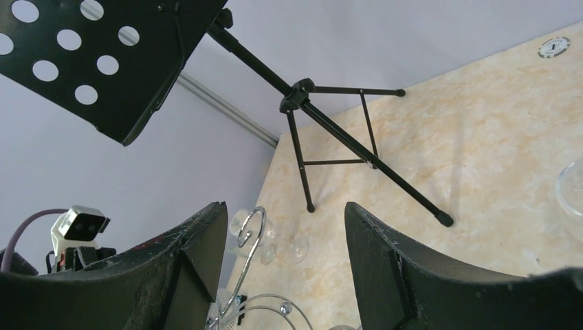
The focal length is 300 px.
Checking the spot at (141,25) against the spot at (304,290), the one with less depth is the spot at (141,25).
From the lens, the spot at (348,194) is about 679 millimeters away.
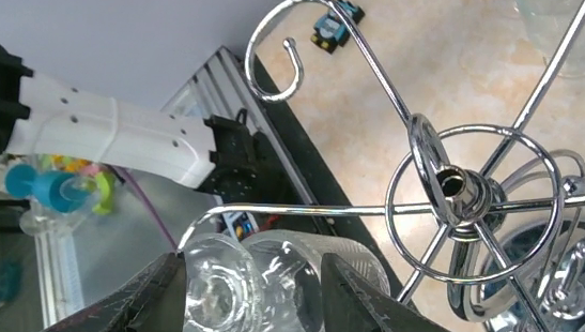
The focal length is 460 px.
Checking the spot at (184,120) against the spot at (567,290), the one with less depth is the spot at (567,290).
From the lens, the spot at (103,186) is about 835 millimeters away.
